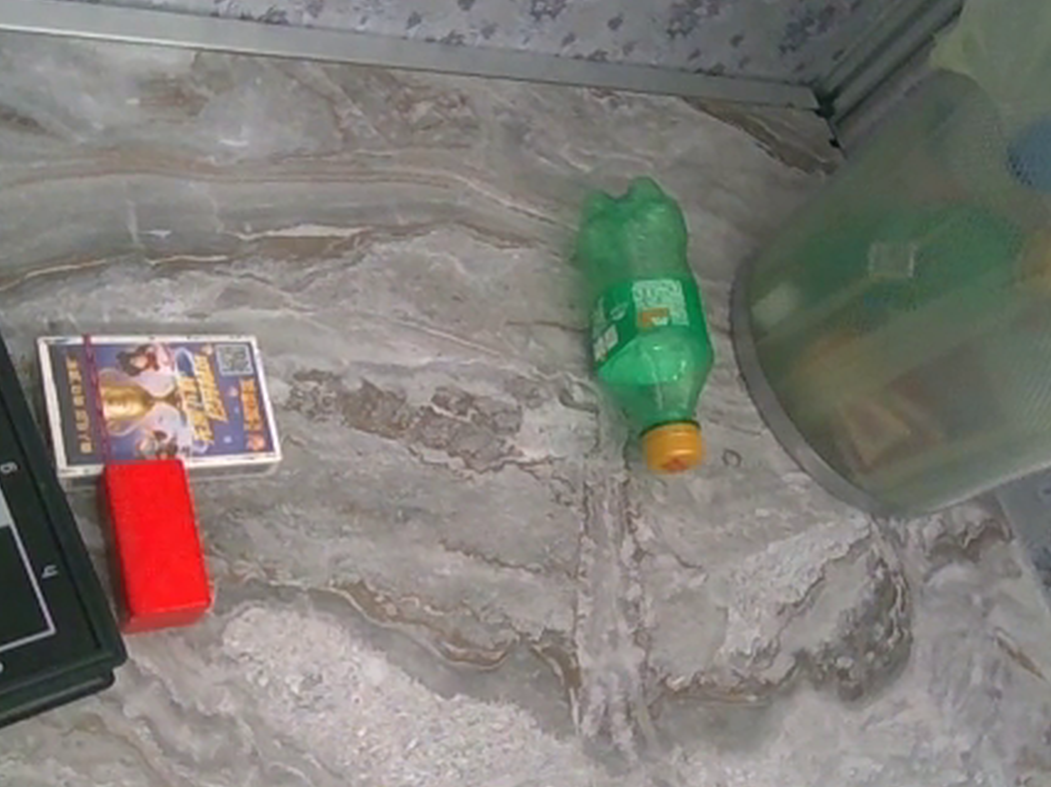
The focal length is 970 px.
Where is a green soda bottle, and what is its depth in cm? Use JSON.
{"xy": [643, 298], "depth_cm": 49.4}
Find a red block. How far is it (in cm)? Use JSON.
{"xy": [156, 547], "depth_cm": 35.8}
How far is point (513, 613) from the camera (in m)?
0.455
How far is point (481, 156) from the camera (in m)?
0.556
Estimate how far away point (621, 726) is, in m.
0.461
